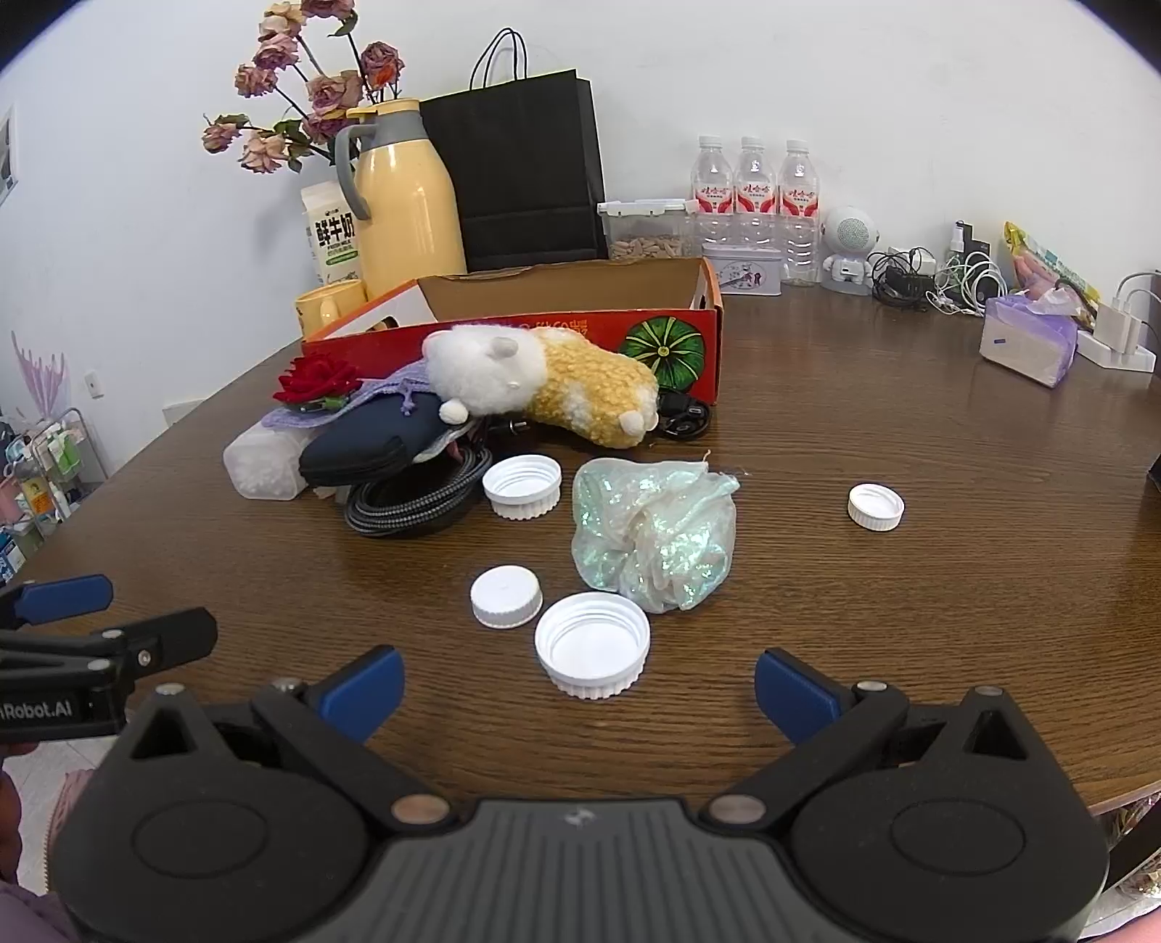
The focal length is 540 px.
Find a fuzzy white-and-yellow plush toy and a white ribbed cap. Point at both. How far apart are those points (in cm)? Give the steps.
Fuzzy white-and-yellow plush toy: at (546, 374), depth ≈ 29.5 cm
White ribbed cap: at (872, 505), depth ≈ 24.2 cm
Difference across the image ≈ 18.2 cm
Depth difference = 29.5 - 24.2 = 5.3 cm
Straight-line distance = sqrt(difference across the image^2 + depth difference^2) = sqrt(18.2^2 + 5.3^2) = 19.0 cm
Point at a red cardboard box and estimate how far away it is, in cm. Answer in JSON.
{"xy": [679, 328], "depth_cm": 33.2}
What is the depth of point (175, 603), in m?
0.243
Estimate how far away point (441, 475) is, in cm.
30.8
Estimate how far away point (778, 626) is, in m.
0.201
